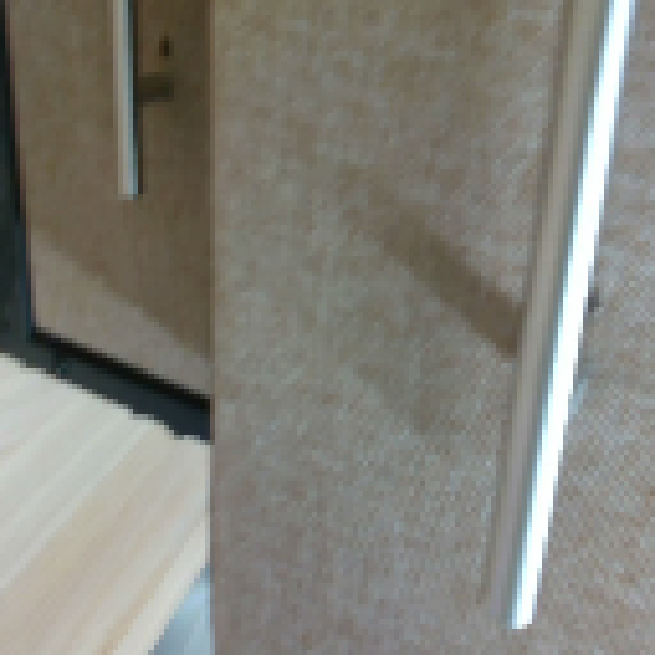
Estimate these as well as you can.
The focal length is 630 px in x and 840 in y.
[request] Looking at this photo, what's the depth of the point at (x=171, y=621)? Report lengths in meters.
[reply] Depth: 0.705 m.
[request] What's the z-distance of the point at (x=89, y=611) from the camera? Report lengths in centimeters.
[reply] I'd estimate 55.7 cm.
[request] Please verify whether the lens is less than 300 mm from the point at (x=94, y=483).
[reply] no
